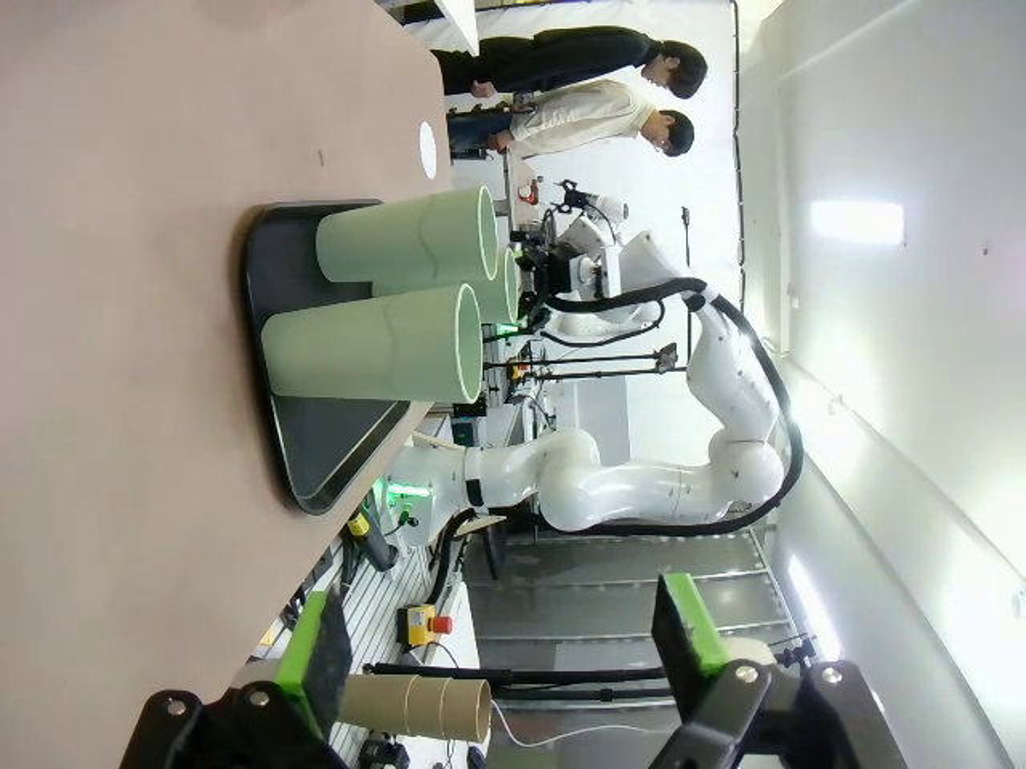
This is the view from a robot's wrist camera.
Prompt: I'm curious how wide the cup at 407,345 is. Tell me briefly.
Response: Close to 6.9cm.

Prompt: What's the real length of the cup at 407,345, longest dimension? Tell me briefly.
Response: around 17.0cm

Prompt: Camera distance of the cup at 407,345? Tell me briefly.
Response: About 37.8cm.

